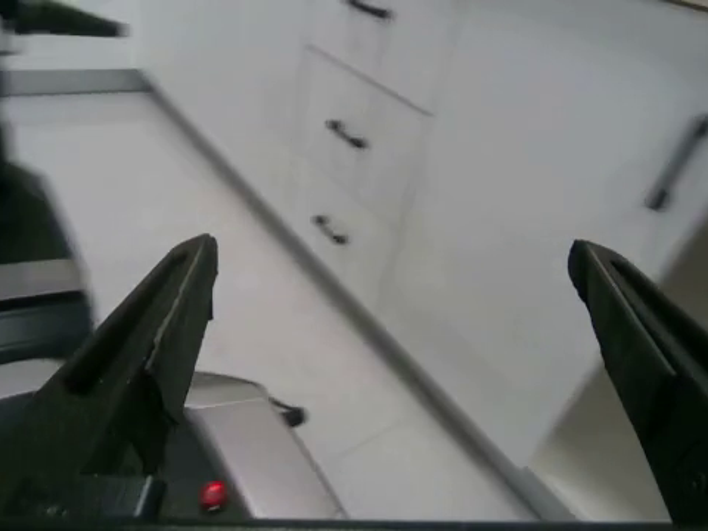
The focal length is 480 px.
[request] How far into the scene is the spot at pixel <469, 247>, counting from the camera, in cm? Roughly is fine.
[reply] roughly 75 cm
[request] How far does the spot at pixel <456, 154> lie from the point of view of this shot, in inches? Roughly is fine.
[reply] roughly 28 in
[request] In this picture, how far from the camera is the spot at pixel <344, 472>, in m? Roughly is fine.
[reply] roughly 0.84 m
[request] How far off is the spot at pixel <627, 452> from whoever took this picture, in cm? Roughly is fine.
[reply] roughly 80 cm
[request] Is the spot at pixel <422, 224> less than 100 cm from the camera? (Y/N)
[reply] Y
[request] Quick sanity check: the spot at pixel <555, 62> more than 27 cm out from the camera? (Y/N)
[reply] Y
